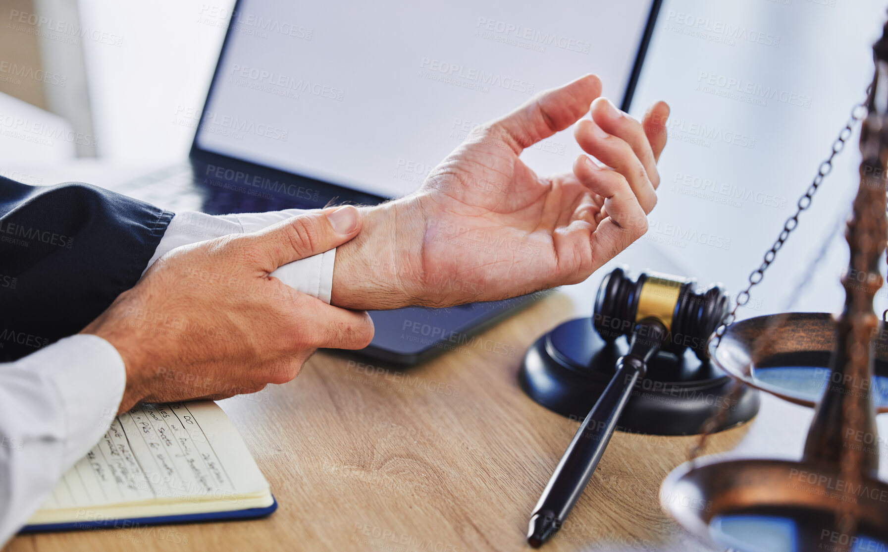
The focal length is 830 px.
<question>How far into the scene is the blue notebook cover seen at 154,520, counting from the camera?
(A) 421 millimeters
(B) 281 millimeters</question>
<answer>A</answer>
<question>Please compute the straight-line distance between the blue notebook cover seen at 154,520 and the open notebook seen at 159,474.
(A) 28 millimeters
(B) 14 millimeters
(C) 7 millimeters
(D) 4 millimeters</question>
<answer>A</answer>
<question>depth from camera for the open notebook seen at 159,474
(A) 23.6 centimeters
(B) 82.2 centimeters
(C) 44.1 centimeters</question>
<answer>C</answer>
